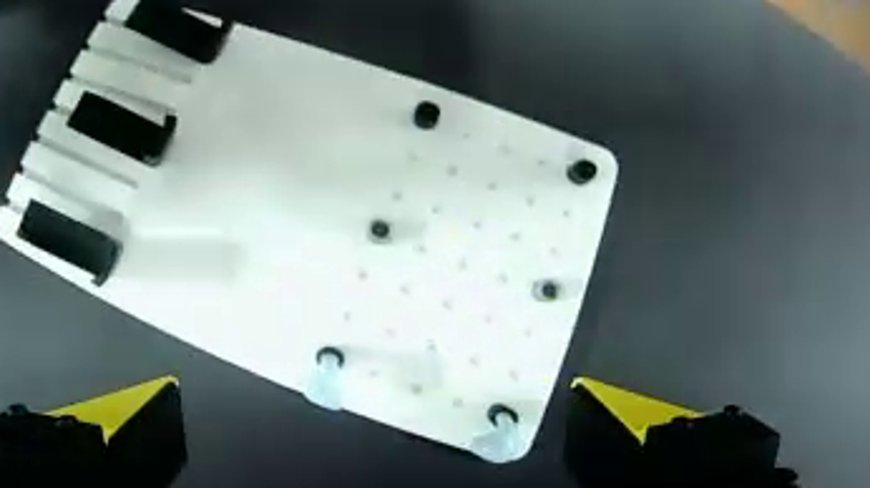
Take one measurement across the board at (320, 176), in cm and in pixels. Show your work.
Physical size ≈ 15.7 cm
Edges: (251, 372), (361, 63)
Size in the image = √((361 − 251)² + (372 − 63)²) = 328 px
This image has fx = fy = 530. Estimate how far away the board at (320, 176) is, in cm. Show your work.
Depth = focal length × physical size / size in the image = 530 × 15.7 / 328 = 25.4 cm
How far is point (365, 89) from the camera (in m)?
0.258
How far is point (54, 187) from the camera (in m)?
0.241
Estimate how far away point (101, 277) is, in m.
0.215
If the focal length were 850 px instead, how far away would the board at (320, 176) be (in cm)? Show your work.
Depth = focal length × physical size / size in the image = 850 × 15.7 / 328 = 40.7 cm
